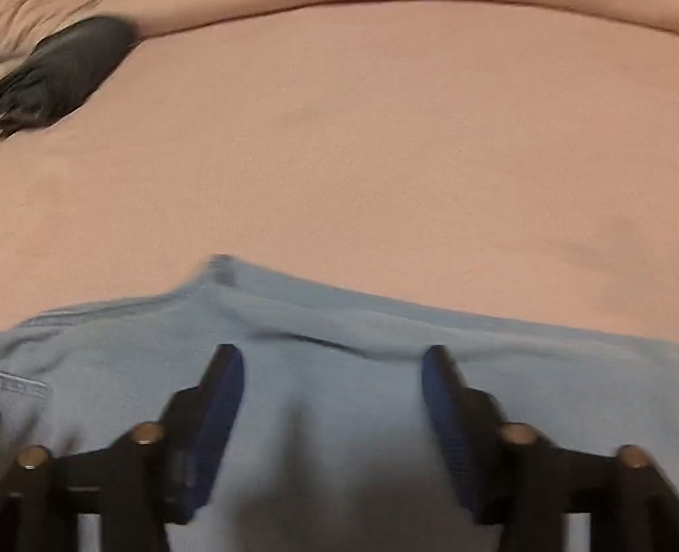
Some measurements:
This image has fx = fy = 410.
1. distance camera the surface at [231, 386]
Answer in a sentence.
Its depth is about 4.2 inches.
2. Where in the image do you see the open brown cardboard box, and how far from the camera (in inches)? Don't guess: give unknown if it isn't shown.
unknown
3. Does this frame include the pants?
yes
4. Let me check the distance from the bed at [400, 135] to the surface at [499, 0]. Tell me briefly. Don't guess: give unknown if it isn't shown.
About 13.8 inches apart.
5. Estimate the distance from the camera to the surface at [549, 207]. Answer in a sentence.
That's 9.2 inches.
